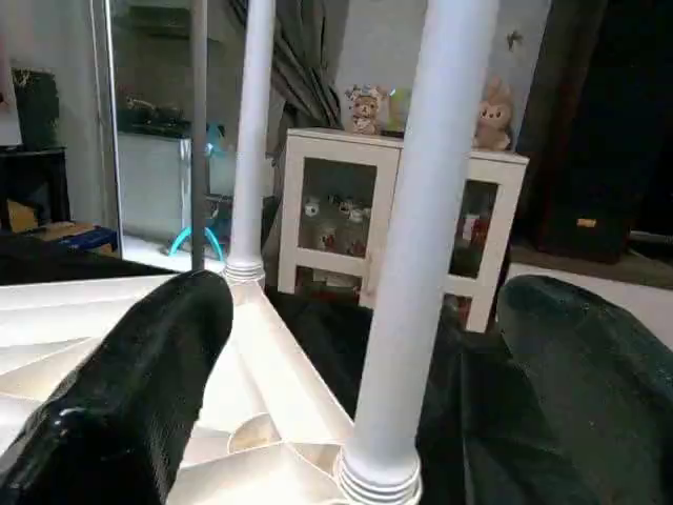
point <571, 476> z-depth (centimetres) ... 27
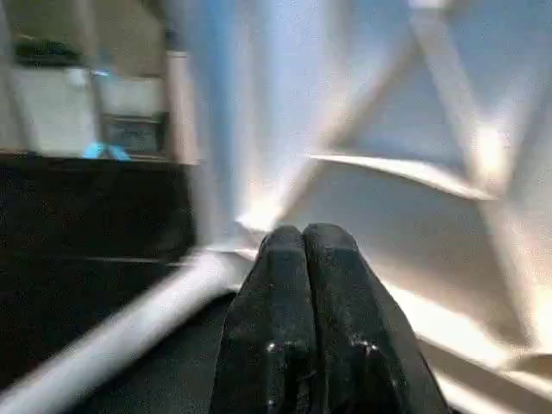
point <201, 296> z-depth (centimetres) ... 33
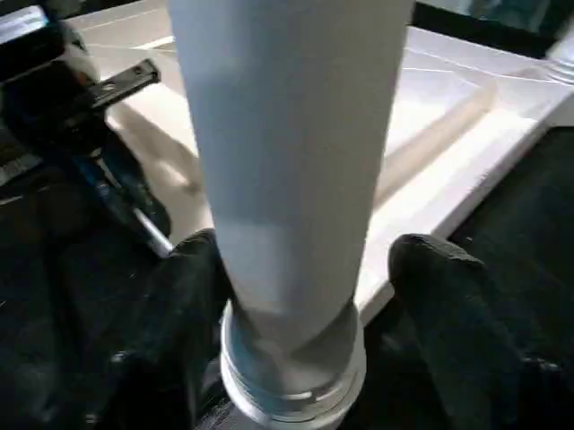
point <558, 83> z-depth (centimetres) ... 29
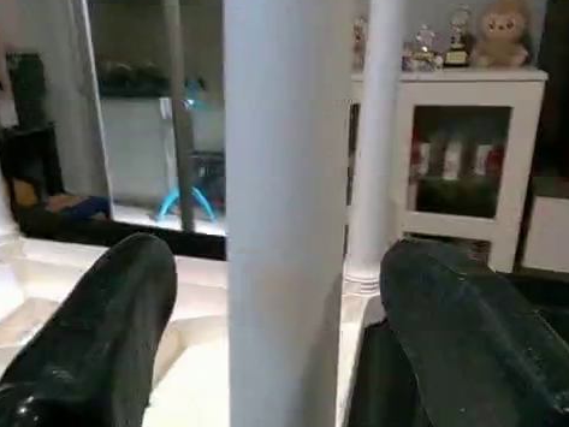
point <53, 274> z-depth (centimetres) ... 51
